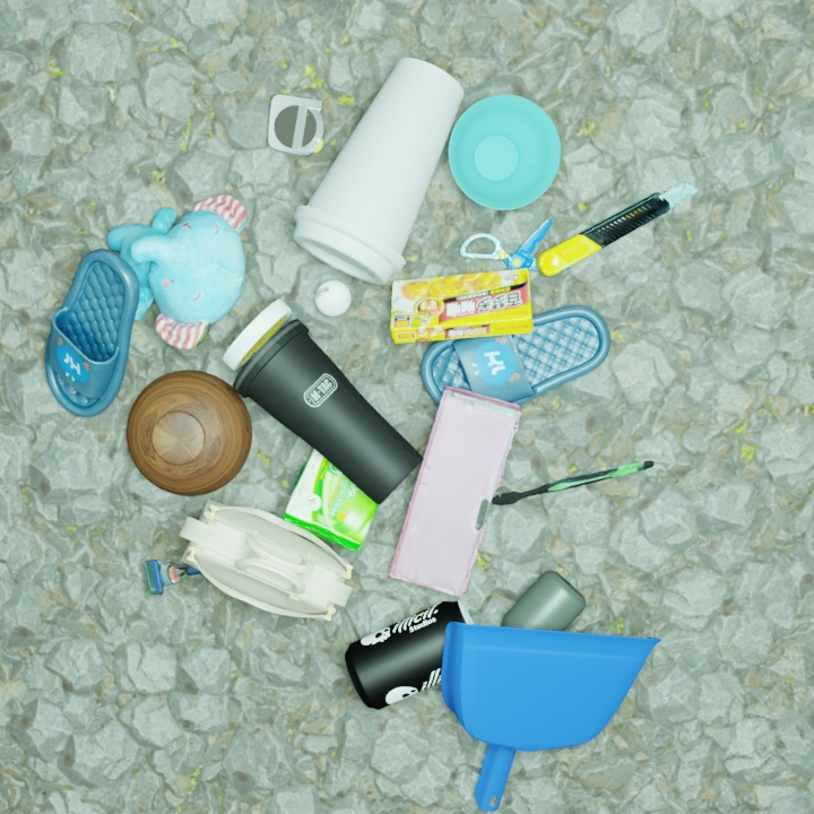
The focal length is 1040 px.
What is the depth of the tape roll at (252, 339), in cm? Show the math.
Edges: (286, 302), (226, 364)
Real size across the view ≈ 9.6 cm
Size in the image = √((286 - 226)² + (364 - 302)²) = 86 px
Distance from the camera = focal length × real size / size in the image = 1040 × 9.6 / 86 = 116.1 cm
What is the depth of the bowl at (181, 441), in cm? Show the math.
Edges: (126, 433), (252, 433)
Real size across the view ≈ 14.4 cm
Size in the image = 252 - 126 = 126 px
Distance from the camera = focal length × real size / size in the image = 1040 × 14.4 / 126 = 118.9 cm
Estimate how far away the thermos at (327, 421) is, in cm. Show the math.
Edges: (261, 346), (400, 485)
Real size across the view ≈ 21.6 cm
Size in the image = √((400 - 261)² + (485 - 346)²) = 197 px
Distance from the camera = focal length × real size / size in the image = 1040 × 21.6 / 197 = 114.0 cm
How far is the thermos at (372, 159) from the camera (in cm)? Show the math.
Edges: (457, 81), (331, 266)
Real size across the view ≈ 24.2 cm
Size in the image = √((457 - 331)² + (266 - 81)²) = 224 px
Distance from the camera = focal length × real size / size in the image = 1040 × 24.2 / 224 = 112.4 cm
